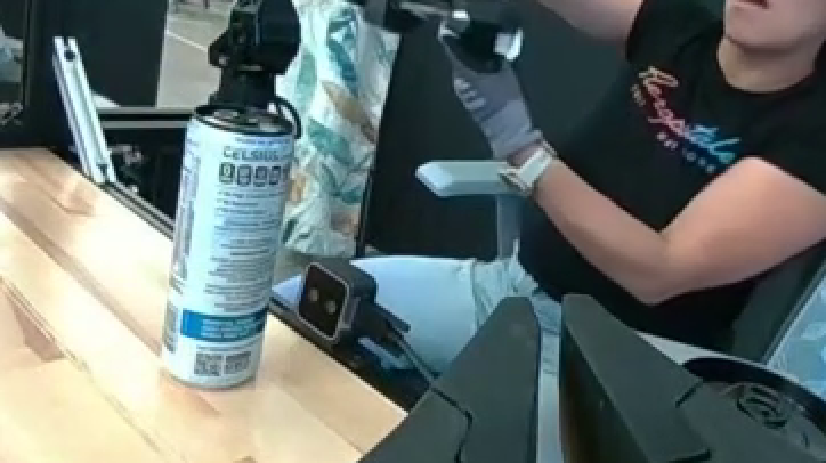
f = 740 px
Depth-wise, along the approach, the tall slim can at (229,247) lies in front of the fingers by 277 millimetres.
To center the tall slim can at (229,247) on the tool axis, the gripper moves 147 millimetres left and 104 millimetres down.
